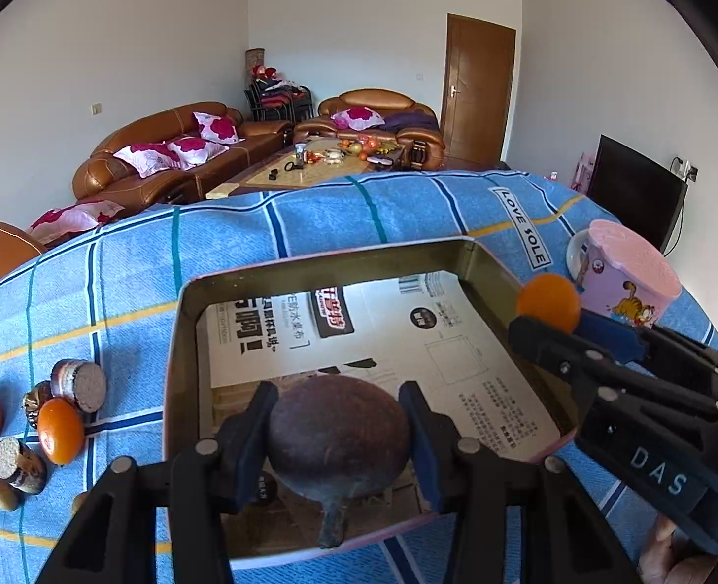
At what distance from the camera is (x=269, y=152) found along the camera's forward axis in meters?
2.57

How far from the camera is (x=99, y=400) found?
13.1cm

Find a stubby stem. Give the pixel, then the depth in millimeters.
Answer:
[340, 440], 76 millimeters

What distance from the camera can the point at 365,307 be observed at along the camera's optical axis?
0.678 ft

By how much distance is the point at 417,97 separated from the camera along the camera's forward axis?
3307mm

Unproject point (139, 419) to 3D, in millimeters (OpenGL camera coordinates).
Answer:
(-130, -74, -132)

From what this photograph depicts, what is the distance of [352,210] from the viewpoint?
233 mm

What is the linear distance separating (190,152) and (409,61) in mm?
2956

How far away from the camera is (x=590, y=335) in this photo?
0.410 feet

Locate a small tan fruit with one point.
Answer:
(3, 492)

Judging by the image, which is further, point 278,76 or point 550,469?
point 278,76

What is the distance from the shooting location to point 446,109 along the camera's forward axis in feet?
11.10

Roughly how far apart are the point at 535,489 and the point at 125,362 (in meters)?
0.23

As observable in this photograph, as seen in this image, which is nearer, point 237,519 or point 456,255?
point 237,519

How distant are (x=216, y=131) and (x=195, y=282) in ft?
9.29

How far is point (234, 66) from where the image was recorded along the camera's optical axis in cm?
282.0

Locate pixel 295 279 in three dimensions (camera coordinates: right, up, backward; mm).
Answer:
(-40, 8, -187)

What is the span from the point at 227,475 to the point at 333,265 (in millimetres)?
144

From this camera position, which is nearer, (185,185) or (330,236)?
(330,236)

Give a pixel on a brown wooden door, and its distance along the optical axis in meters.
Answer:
(480,82), 3.049 meters
